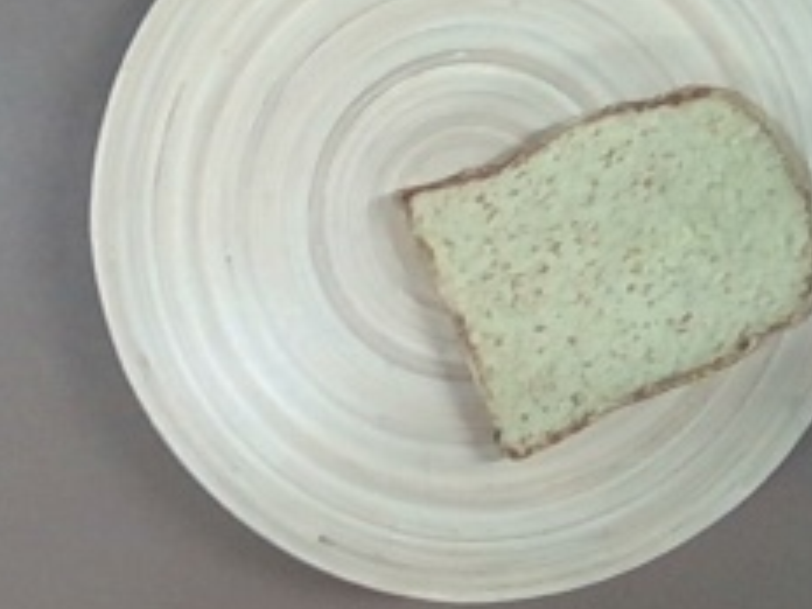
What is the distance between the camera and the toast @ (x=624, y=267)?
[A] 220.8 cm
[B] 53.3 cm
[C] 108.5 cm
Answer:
[B] 53.3 cm
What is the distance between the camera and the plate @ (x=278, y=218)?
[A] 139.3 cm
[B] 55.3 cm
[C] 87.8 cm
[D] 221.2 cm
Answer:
[B] 55.3 cm
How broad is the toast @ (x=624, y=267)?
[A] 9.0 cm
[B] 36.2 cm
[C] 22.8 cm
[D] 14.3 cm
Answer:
[D] 14.3 cm
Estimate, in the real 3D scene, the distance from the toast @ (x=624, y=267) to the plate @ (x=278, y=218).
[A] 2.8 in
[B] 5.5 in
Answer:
[B] 5.5 in
